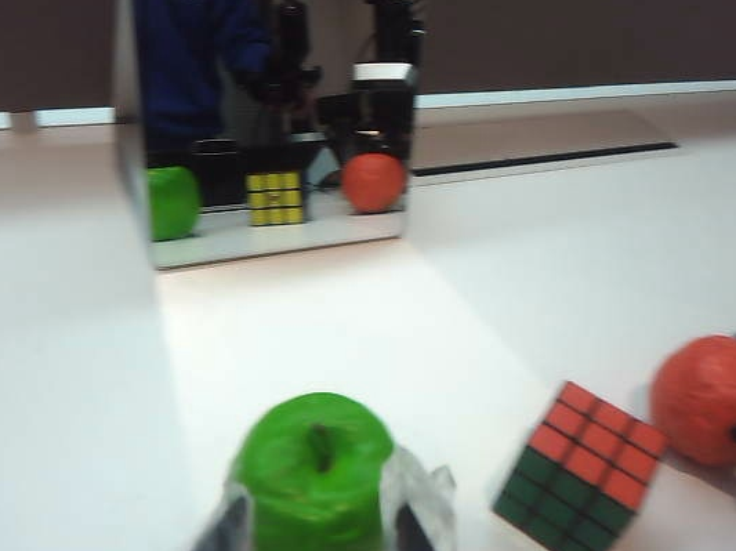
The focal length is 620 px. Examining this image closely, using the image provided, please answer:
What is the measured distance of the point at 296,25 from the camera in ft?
1.349

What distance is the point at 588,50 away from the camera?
0.770 meters

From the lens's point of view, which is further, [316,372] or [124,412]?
[316,372]

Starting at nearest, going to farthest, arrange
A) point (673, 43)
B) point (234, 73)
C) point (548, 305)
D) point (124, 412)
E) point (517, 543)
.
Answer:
point (517, 543) → point (124, 412) → point (234, 73) → point (548, 305) → point (673, 43)

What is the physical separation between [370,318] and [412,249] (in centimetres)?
9.4

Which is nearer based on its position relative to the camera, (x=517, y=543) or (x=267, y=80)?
(x=517, y=543)

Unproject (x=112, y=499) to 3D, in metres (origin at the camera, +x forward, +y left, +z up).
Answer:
(0.306, 0.123, -0.108)

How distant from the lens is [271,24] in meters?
0.404

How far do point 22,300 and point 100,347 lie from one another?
0.214 ft

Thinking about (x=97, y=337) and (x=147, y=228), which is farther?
(x=147, y=228)

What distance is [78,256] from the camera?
0.436 m

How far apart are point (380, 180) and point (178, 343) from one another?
193mm

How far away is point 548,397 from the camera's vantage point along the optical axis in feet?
1.316

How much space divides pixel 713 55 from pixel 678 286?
526mm

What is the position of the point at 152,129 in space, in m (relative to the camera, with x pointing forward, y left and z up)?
(0.397, 0.135, 0.092)

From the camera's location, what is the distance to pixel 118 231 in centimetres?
46.5

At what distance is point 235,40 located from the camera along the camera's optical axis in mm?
398

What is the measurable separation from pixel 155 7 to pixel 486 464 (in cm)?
32.6

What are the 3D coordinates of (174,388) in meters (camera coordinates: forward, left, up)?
(0.362, 0.110, -0.065)

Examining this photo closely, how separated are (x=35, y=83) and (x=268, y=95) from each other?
230 mm

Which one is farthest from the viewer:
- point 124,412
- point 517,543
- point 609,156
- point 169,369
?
point 609,156

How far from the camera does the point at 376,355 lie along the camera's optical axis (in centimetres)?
40.7

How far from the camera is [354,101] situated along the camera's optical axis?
45.1 centimetres
